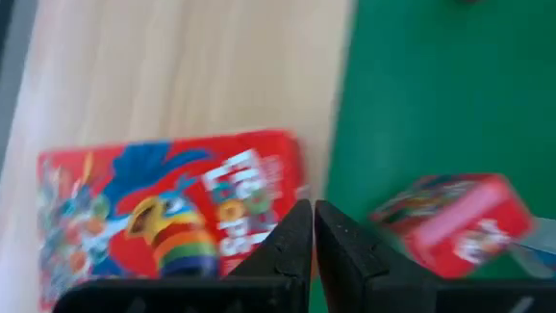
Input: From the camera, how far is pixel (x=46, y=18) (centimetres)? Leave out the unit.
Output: 20.0
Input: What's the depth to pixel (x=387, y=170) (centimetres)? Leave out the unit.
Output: 31.5
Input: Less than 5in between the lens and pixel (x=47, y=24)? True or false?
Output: false
